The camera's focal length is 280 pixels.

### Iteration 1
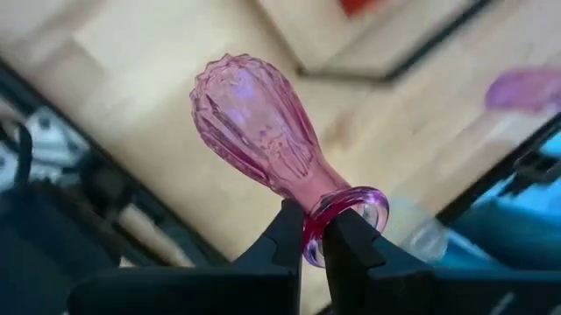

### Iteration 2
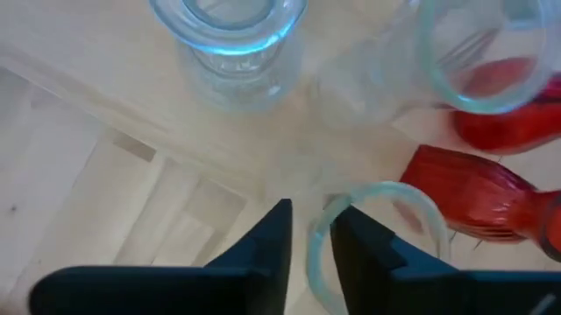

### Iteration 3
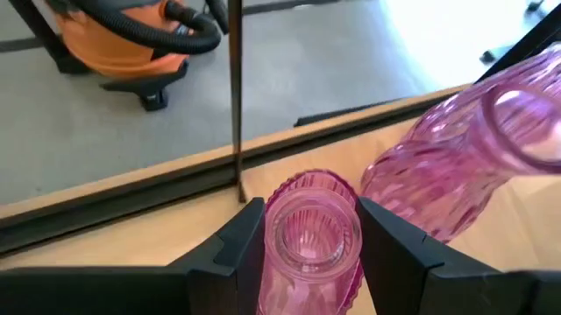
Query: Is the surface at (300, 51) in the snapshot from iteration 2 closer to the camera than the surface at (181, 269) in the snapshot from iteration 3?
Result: no
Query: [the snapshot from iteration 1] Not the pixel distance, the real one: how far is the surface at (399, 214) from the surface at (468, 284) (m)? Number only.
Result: 0.417
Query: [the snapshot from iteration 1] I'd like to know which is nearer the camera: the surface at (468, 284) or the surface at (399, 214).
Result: surface at (468, 284)
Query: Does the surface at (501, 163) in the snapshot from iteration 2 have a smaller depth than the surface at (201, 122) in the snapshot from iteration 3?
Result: yes
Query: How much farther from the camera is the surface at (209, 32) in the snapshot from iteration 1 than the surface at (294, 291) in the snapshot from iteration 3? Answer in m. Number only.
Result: 0.193
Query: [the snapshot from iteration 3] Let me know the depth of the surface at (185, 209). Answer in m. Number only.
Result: 0.218
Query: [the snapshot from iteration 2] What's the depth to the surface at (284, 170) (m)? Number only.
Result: 0.224
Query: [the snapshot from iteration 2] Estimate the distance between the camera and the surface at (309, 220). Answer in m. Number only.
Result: 0.231
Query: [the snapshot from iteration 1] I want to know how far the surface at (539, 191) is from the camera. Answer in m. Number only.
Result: 0.423
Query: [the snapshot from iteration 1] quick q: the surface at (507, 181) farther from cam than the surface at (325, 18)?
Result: yes
